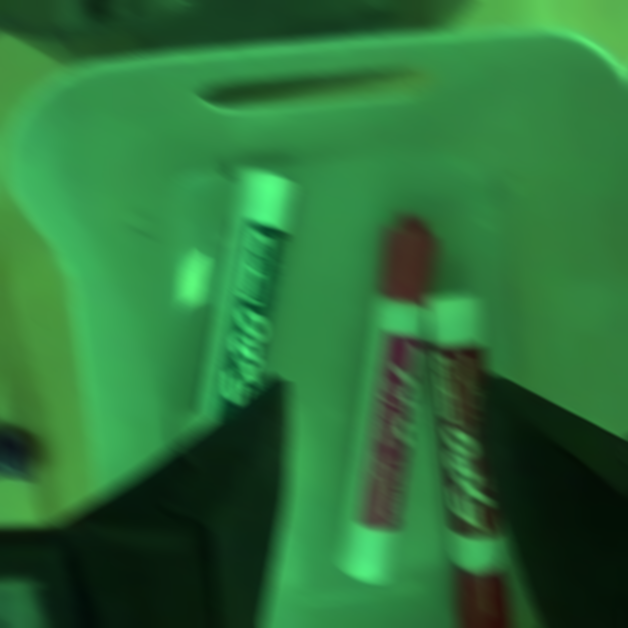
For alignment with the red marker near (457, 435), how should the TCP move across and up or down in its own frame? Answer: Right by 2.7 cm / down by 4.8 cm.
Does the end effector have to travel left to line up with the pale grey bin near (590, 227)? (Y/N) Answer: N.
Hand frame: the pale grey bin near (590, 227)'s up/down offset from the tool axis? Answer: Up by 2.4 cm.
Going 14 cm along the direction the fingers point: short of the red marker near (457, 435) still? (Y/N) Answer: N.
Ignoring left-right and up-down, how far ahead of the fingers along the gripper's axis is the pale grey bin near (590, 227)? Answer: 5.1 cm.
